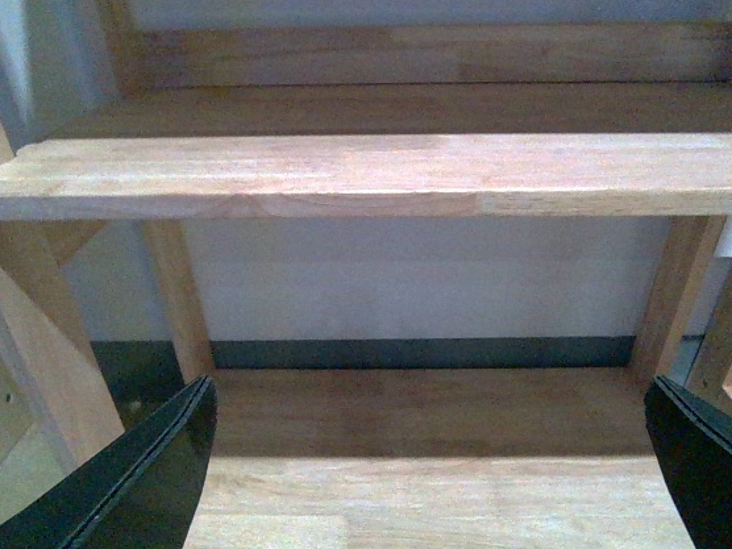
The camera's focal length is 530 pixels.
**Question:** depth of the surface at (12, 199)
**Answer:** 314 mm

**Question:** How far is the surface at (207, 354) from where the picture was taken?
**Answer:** 757 mm

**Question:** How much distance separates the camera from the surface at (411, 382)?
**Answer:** 735 mm

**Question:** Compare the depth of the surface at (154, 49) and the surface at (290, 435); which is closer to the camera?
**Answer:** the surface at (154, 49)

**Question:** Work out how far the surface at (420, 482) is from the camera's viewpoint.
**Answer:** 602 mm

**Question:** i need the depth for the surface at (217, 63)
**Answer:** 539 mm

